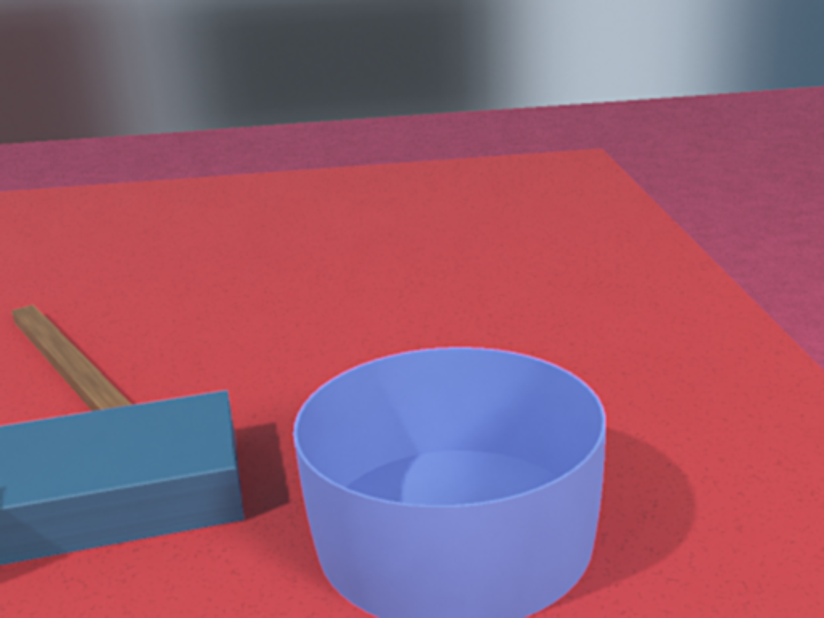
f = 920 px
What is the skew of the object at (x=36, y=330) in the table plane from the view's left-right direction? ~54 deg
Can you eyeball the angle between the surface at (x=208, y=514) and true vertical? ~0 deg
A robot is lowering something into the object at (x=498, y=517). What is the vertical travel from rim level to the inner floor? ~5.3 cm
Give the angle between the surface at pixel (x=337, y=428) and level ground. ~87 deg
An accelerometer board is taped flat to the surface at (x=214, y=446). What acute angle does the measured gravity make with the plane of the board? ~90 deg
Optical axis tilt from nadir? ~67 deg
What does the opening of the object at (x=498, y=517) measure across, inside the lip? ~12.1 cm
